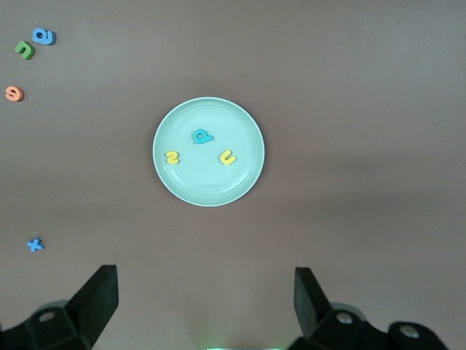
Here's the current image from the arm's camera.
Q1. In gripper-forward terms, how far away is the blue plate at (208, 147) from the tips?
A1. 40.0 cm from the fingertips.

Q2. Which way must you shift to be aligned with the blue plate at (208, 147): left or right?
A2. For the blue plate at (208, 147), it's left.

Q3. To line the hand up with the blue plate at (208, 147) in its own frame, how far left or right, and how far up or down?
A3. It's 2.3 cm to the left and 4.4 cm up in the gripper's frame.

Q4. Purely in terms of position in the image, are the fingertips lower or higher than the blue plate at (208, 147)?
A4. The fingertips are lower in the image.

